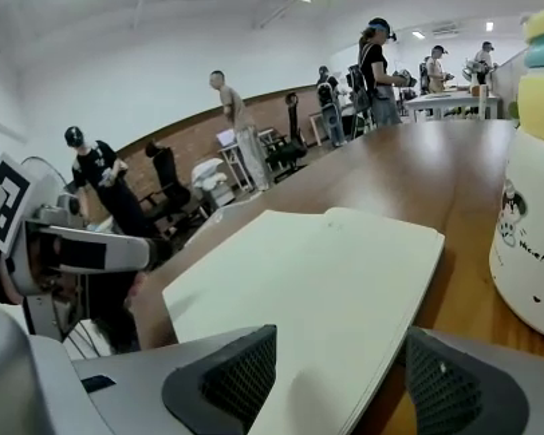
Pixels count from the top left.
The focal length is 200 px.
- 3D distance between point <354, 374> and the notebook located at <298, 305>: 2.6in
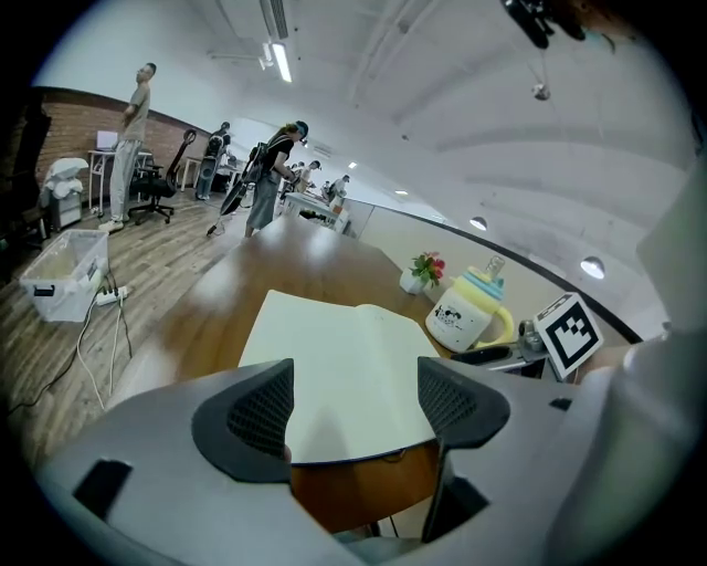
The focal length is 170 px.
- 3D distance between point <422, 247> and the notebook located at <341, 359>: 25.5in
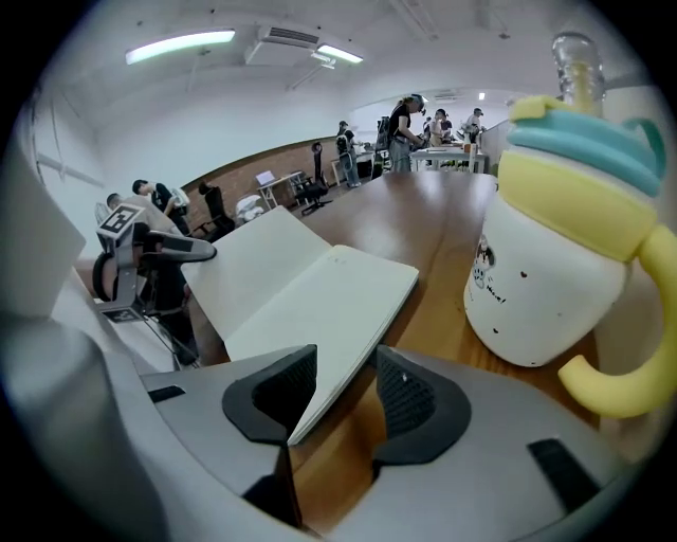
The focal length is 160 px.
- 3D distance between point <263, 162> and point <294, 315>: 148.8in
